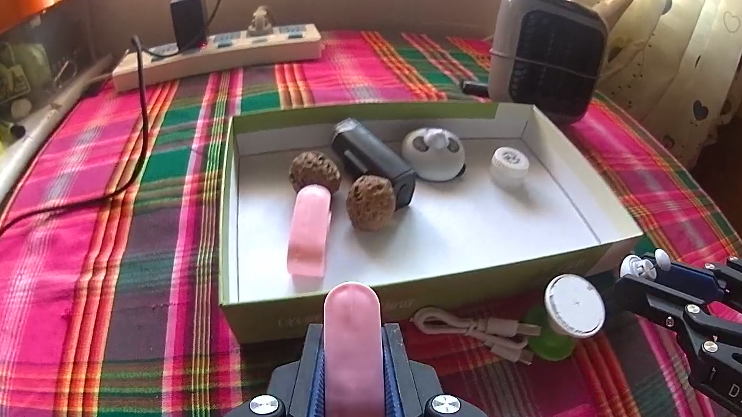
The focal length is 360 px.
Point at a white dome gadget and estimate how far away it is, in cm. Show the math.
Position in the image: (434, 153)
Endpoints: (433, 127), (433, 182)
Apparent size = 182 − 127 = 55 px
Actual size ≈ 3.7 cm
Depth = focal length × actual size / apparent size = 360 × 3.7 / 55 = 24.2 cm
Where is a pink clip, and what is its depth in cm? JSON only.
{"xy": [352, 361], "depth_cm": 10.2}
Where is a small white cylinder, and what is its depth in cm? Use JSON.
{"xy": [508, 166], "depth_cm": 22.5}
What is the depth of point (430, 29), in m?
0.524
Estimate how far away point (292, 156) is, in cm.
24.4
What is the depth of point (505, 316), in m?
0.172
